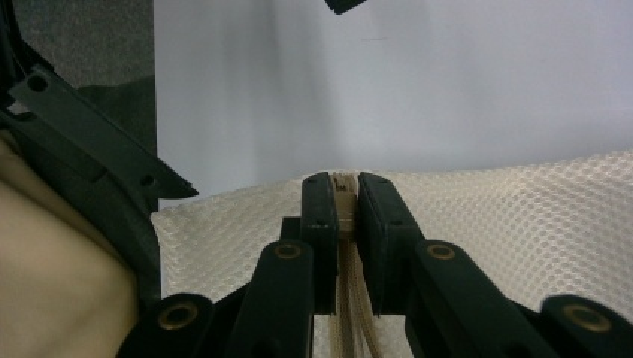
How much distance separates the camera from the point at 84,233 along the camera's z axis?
223 mm

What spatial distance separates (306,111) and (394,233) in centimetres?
10.8

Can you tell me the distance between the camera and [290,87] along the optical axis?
0.17m

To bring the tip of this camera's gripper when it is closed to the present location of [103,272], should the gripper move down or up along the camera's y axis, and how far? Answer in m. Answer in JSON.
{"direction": "down", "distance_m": 0.057}

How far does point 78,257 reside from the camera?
0.21 metres

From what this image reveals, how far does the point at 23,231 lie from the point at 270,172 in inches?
6.52

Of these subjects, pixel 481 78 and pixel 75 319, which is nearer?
pixel 481 78

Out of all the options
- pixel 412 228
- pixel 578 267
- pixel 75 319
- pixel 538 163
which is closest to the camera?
pixel 412 228

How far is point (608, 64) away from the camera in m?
0.17

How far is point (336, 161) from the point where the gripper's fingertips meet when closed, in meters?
0.05

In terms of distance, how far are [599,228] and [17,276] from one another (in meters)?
0.30

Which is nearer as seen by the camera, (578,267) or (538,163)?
(578,267)

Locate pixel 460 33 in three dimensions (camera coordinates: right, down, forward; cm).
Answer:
(7.6, -7.7, 17.0)

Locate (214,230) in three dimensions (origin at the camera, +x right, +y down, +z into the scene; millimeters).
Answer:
(-35, 18, 113)

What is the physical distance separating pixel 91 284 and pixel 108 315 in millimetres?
23

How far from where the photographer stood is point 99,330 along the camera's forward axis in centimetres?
20.7

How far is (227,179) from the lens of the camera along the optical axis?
15.9 cm

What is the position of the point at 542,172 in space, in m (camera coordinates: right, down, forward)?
(0.102, -0.003, 0.144)

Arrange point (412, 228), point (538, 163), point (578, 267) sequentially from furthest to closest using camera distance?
point (538, 163) → point (578, 267) → point (412, 228)

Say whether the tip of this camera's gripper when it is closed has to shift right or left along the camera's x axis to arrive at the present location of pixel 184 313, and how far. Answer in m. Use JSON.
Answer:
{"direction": "left", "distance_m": 0.031}

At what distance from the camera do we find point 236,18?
17.4 centimetres

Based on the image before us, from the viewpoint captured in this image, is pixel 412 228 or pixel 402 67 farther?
pixel 402 67

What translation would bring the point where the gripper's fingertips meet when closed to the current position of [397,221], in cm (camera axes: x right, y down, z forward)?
(0.9, 0.3, -4.1)

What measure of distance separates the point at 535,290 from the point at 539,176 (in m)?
0.05

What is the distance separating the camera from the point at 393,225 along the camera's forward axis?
70mm

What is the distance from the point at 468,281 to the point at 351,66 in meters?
0.14

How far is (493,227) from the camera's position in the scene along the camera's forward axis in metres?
0.14
